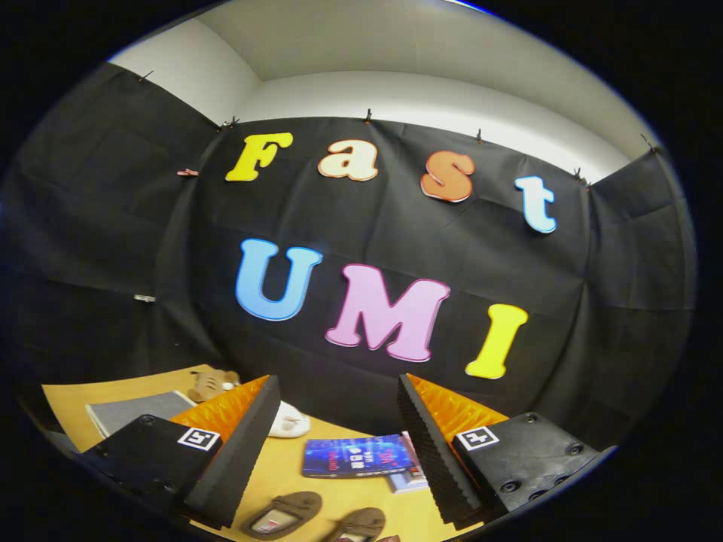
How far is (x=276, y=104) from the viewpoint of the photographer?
1.10 meters

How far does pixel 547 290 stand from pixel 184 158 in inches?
72.12

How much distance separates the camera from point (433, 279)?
2.597 ft

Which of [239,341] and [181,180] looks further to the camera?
[181,180]

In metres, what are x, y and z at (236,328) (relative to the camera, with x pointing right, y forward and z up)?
(-0.495, 0.866, -0.260)

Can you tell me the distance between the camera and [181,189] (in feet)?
3.23

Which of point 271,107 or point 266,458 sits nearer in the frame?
point 266,458

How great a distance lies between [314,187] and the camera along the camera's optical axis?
2.944ft

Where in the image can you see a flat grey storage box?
[138, 410]

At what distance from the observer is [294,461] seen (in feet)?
1.40

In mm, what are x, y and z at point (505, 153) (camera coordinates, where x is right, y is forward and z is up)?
(633, 820, 584)

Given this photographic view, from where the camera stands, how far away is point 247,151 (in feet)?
3.31

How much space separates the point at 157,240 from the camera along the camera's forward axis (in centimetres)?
88.6

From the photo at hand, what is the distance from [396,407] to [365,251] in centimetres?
64.1

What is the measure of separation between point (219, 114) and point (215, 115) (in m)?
0.04

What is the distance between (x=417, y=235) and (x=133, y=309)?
1271mm

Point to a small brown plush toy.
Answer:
[211, 383]

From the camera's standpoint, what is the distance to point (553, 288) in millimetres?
730

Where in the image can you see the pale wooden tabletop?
[300,470]

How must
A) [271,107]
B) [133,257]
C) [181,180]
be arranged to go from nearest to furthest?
[133,257], [181,180], [271,107]

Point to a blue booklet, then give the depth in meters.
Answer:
[356,456], 0.440 meters
